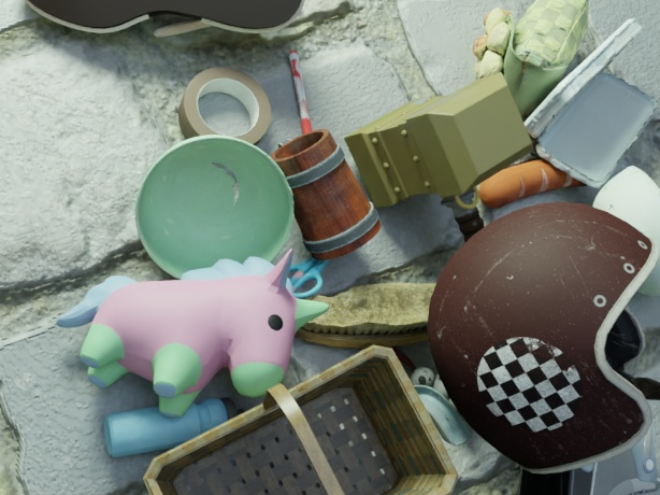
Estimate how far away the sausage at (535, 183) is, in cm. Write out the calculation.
Edges: (478, 196), (565, 173)
True span ≈ 10.4 cm
Span in the image = sqrt((565 - 478)^2 + (196 - 173)^2) = 90 px
Focal length ≈ 990 px
Depth = focal length * true span / span in the image = 990 * 10.4 / 90 = 114.4 cm
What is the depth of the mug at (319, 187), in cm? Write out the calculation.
Edges: (296, 136), (353, 251)
True span ≈ 13.1 cm
Span in the image = sqrt((353 - 296)^2 + (251 - 136)^2) = 128 px
Depth = focal length * true span / span in the image = 990 * 13.1 / 128 = 101.3 cm
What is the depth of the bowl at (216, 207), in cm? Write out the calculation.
Edges: (135, 207), (294, 206)
True span ≈ 15.5 cm
Span in the image = sqrt((294 - 135)^2 + (207 - 206)^2) = 159 px
Depth = focal length * true span / span in the image = 990 * 15.5 / 159 = 96.5 cm
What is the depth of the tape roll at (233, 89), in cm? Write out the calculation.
Edges: (178, 108), (271, 108)
True span ≈ 9.8 cm
Span in the image = 271 - 178 = 93 px
Depth = focal length * true span / span in the image = 990 * 9.8 / 93 = 104.3 cm
